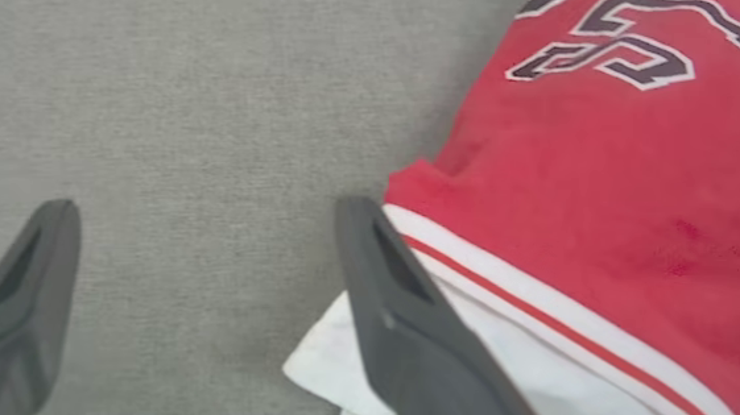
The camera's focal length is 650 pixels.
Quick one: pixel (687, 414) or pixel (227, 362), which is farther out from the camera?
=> pixel (227, 362)
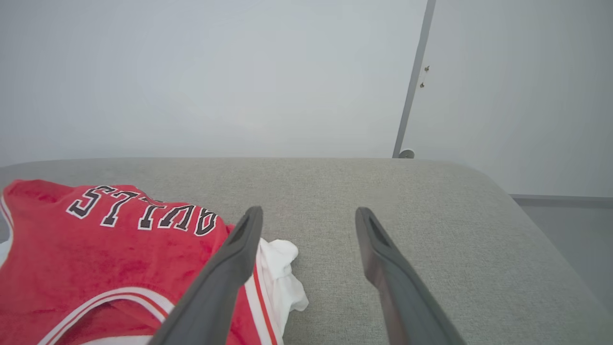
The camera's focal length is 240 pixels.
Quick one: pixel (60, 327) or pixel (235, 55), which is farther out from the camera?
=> pixel (235, 55)
